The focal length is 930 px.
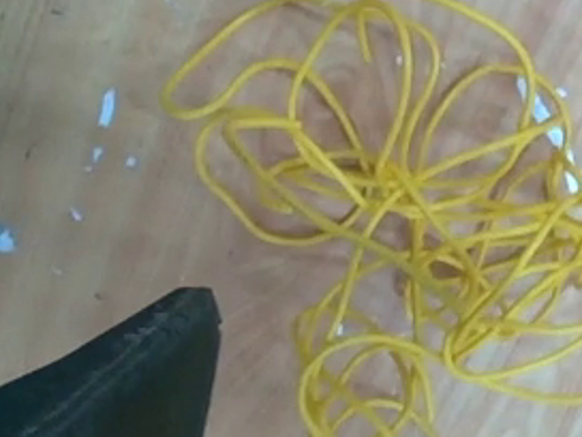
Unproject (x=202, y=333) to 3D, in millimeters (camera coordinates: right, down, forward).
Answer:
(-13, 18, 150)

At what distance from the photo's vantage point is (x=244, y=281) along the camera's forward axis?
9.22 inches

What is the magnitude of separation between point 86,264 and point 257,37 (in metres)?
0.068

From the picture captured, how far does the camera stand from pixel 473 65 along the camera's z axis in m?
0.220

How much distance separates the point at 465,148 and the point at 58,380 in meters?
0.140

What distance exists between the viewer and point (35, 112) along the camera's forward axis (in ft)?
0.718

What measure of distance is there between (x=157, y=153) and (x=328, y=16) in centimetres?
5.1

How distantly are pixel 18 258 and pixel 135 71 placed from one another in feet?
0.173

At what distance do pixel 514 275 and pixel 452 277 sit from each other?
0.053 ft

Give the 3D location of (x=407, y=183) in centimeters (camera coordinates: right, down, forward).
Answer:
(2.9, -0.9, 22.7)

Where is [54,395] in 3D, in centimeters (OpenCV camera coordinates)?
(-2.5, 1.9, 10.4)

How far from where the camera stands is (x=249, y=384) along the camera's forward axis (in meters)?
0.243

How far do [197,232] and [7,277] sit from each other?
0.045m

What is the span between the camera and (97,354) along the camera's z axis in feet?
0.386

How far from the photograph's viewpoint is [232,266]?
23.3cm

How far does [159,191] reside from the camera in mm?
226

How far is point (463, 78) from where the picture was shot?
8.64 inches

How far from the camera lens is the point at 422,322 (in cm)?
24.0
